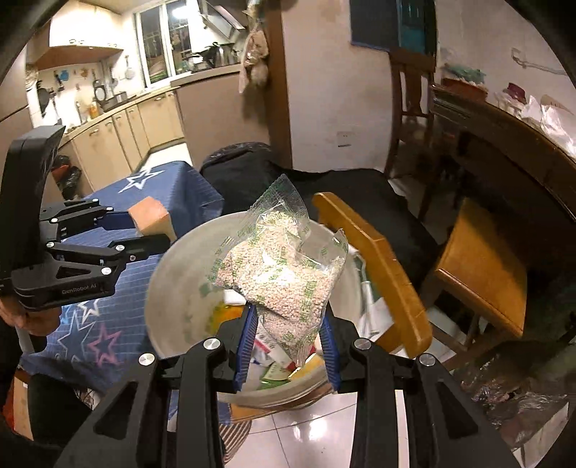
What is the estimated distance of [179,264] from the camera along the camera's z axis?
28.4 cm

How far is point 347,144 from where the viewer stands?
116.3 cm

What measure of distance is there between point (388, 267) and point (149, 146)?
3062 millimetres

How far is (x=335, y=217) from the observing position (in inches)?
12.92

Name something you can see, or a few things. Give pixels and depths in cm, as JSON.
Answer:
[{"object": "yellow wooden stool", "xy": [374, 259], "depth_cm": 25.5}]

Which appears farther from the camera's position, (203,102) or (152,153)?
(152,153)

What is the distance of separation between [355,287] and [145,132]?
3.031 metres

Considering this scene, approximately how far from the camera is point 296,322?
0.339ft

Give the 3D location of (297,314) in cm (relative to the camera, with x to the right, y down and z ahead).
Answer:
(0.5, 3.3, 10.4)

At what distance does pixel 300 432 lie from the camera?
0.494 metres

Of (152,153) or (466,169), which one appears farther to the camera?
(152,153)

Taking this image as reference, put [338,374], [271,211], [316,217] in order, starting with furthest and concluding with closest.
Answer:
[316,217] > [271,211] > [338,374]

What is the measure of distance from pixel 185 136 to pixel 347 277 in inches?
51.58

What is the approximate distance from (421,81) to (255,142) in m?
1.136

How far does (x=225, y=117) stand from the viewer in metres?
1.122

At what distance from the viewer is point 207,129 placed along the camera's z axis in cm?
113.9

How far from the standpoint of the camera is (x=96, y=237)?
0.357 metres

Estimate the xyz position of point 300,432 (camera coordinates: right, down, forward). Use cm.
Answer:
(4.0, 56.5, 49.5)
